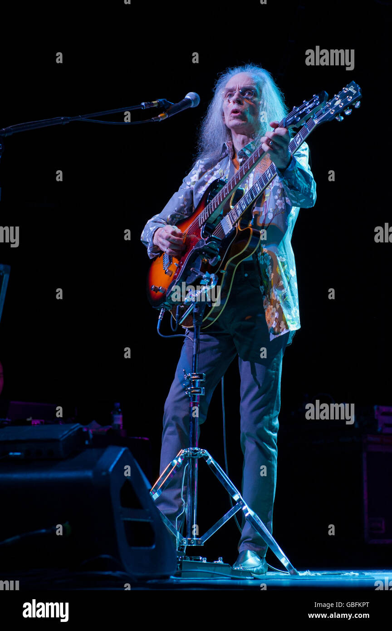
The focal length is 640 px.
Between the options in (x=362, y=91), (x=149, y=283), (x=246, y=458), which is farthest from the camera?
(x=362, y=91)

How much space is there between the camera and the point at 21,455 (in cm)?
161

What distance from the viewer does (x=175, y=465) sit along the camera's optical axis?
2.33m

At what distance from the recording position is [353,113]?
15.6 ft

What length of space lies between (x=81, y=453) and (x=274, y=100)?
84.0 inches

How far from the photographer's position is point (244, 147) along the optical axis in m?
2.83

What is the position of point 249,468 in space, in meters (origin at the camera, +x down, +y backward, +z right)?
(0.60, -2.48, 0.21)

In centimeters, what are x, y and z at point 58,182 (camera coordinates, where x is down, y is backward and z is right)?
(-112, -538, -117)

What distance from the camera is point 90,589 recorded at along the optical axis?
4.49 feet

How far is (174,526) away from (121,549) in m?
1.10

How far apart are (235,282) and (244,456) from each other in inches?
28.7

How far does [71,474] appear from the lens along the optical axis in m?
1.48

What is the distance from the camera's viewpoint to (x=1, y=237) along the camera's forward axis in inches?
198

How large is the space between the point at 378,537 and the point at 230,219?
7.89 feet

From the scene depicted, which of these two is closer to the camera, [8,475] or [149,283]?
[8,475]

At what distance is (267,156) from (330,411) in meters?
2.37

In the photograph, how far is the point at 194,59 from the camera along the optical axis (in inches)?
183

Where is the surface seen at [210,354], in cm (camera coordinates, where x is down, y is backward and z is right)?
(17, -273, 6)

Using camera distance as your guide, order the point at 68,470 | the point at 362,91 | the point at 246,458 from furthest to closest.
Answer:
the point at 362,91 → the point at 246,458 → the point at 68,470

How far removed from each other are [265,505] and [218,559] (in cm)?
27

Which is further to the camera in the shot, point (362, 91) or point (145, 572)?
point (362, 91)

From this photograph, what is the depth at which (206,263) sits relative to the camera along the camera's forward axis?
8.75ft

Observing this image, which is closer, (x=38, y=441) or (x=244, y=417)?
(x=38, y=441)
